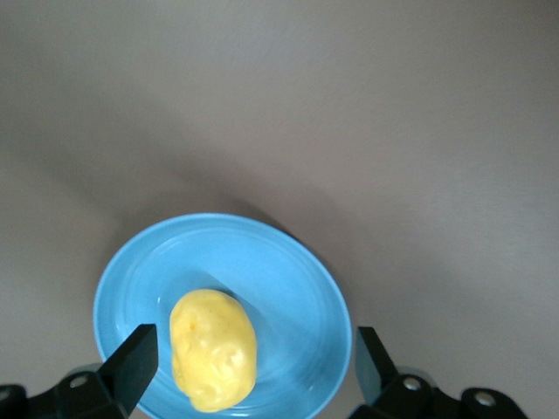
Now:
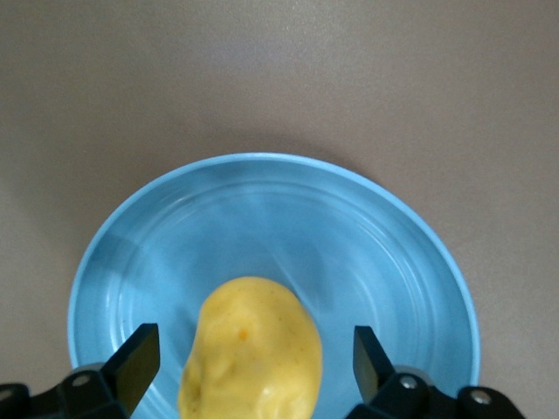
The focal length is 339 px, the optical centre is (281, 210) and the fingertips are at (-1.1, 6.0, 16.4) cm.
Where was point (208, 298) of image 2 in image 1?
[176, 305]
